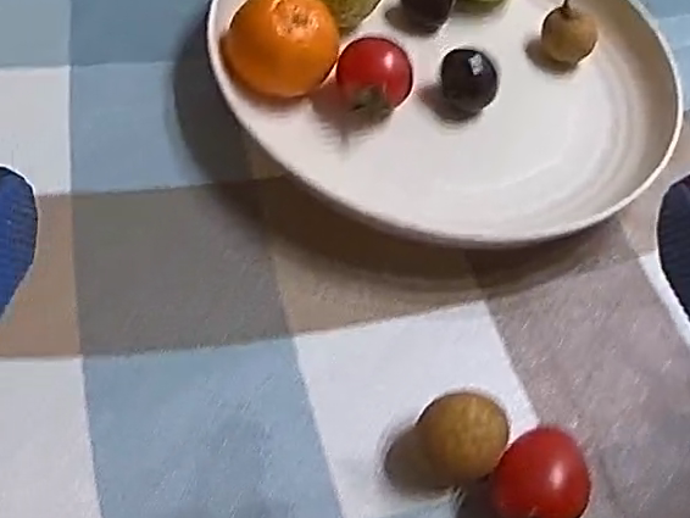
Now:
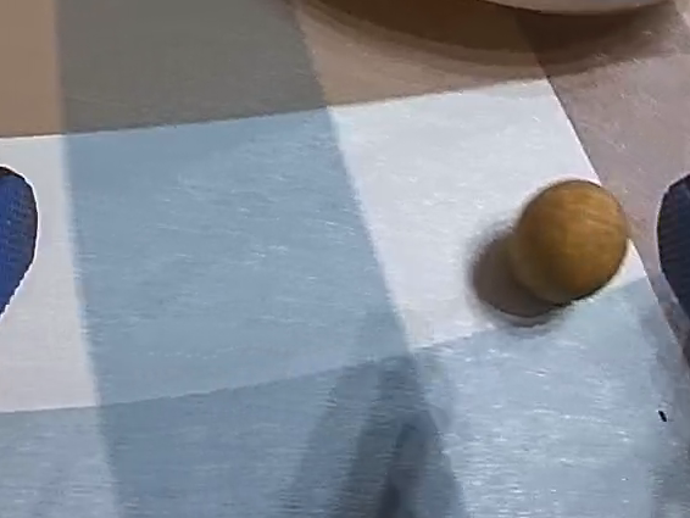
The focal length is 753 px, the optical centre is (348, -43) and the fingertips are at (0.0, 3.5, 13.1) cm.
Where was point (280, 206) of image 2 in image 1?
[250, 418]
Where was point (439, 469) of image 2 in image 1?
out of view
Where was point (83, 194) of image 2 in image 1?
[95, 406]
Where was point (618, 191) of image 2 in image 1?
[538, 403]
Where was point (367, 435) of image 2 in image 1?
out of view
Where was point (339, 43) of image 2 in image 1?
[306, 280]
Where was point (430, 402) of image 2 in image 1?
out of view
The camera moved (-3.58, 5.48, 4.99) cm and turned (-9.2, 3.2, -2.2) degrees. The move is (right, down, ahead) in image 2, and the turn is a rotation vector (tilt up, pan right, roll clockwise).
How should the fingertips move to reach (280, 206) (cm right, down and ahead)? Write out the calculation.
Same point in image 1: (250, 418)
Lens distortion: too large to triangulate
Depth by eye ≈ 20.5 cm
Right of the camera ≈ -1.9 cm
Down from the camera ≈ 7.1 cm
Offset = (right, down, depth) - fingertips = (-1.9, 7.1, 20.5) - (0.0, 3.5, 13.1) = (-1.9, 3.6, 7.4) cm
Would closing now pinch that exact spot? no
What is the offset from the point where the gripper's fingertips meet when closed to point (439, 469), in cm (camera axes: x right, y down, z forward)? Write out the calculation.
Same point in image 1: out of view, so can't triangulate
Depth by eye ≈ 15.7 cm
Right of the camera ≈ 2.3 cm
Down from the camera ≈ 13.0 cm
Offset = (right, down, depth) - fingertips = (2.3, 13.0, 15.7) - (0.0, 3.5, 13.1) = (2.3, 9.5, 2.6) cm
Would closing now pinch that exact spot? no
